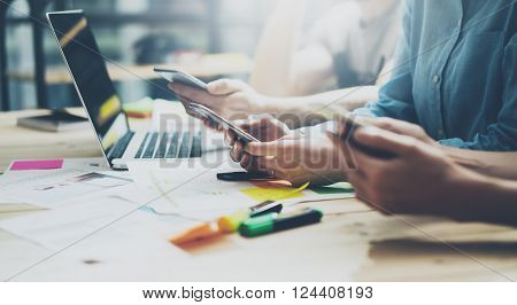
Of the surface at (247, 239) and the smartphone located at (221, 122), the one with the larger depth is the smartphone located at (221, 122).
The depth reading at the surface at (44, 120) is 1.68 m.
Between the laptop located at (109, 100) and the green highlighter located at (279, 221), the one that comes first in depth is the green highlighter.
